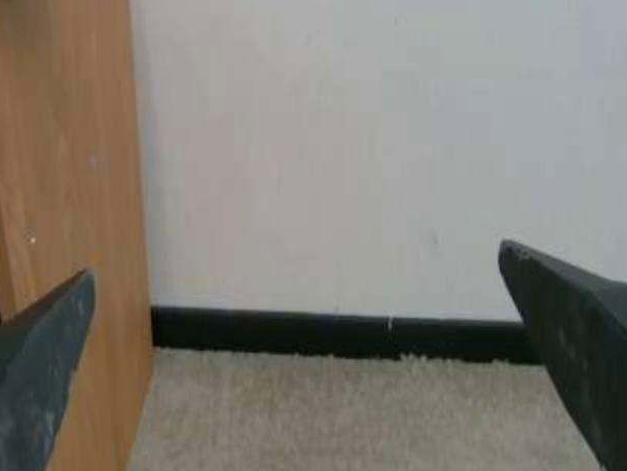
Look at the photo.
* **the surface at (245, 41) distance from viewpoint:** 64 centimetres
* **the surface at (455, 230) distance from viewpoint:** 77 centimetres
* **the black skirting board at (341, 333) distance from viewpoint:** 81 centimetres
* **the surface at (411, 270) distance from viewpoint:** 79 centimetres
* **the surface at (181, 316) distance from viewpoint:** 77 centimetres
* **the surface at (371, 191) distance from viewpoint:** 74 centimetres
